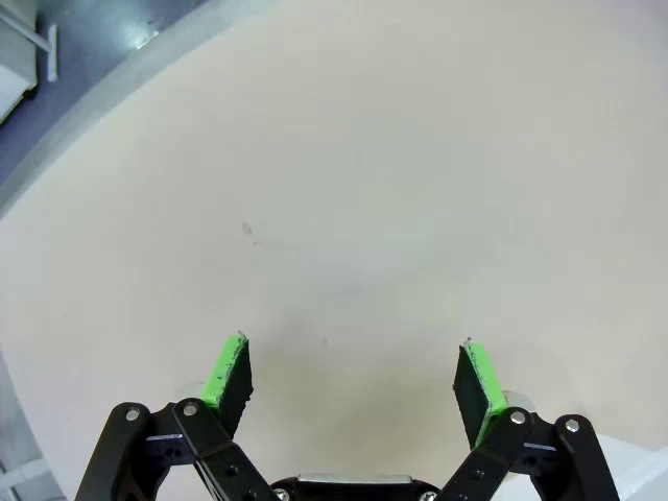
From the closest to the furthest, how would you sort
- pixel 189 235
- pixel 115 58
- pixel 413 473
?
1. pixel 413 473
2. pixel 189 235
3. pixel 115 58

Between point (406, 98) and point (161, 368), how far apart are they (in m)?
0.264

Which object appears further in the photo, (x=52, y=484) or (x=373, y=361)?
(x=52, y=484)

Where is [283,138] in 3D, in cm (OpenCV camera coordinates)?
(-3.6, -8.3, 25.6)

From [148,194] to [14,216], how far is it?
19.4cm

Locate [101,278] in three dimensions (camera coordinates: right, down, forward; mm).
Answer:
(-189, 18, 268)

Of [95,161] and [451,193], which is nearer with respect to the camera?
[451,193]

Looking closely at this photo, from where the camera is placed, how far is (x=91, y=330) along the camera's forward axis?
0.265 metres

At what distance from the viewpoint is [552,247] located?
0.223m

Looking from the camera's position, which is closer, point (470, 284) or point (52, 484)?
point (470, 284)

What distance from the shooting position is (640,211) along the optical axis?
21.4 centimetres

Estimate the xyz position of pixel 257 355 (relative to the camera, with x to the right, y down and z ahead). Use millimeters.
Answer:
(-51, 66, 243)

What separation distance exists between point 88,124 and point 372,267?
1596 millimetres

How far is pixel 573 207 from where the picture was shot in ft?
0.731

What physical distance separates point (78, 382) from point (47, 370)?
4.7cm

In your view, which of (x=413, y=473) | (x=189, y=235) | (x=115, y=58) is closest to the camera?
(x=413, y=473)

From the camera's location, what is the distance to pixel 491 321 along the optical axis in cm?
22.4

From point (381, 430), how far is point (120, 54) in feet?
5.753

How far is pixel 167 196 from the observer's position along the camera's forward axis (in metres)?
0.265

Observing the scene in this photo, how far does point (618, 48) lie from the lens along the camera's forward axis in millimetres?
226

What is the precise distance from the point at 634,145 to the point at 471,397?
0.251 metres

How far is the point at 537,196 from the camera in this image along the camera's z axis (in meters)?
0.227

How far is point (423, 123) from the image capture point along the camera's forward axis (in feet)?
0.798
